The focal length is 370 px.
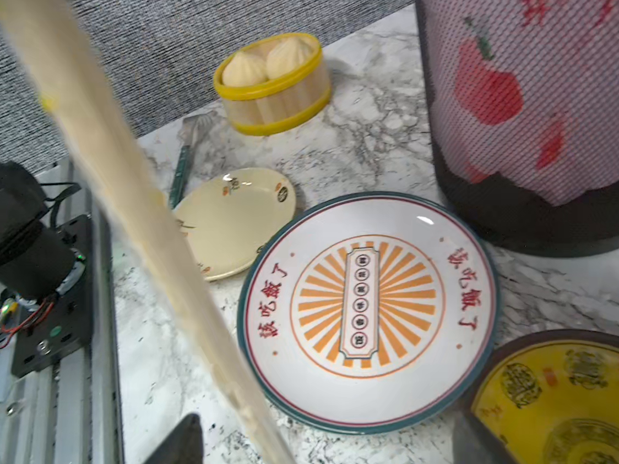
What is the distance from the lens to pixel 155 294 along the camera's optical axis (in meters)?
0.384

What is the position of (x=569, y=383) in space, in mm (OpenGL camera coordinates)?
(161, -87, -221)

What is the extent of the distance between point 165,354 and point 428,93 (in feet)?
0.995

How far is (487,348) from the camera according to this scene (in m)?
0.230

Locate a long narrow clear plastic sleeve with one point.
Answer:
(133,202)

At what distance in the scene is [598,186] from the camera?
0.236m

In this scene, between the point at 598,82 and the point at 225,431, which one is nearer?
the point at 598,82

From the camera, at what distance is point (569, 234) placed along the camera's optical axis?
26.7 centimetres

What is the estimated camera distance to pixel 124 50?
0.621m

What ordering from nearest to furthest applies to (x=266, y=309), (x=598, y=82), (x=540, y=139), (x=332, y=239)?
(x=598, y=82) → (x=540, y=139) → (x=266, y=309) → (x=332, y=239)

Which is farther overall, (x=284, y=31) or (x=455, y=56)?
(x=284, y=31)

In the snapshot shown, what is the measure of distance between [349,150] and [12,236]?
351 mm

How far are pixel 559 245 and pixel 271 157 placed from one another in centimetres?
34.2

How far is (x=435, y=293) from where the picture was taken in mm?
285

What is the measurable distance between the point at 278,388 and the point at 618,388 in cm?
21.0

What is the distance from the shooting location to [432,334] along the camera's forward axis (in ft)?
0.867

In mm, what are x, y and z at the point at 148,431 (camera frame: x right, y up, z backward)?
(-120, -140, -288)

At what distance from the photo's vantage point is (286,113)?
1.673 ft
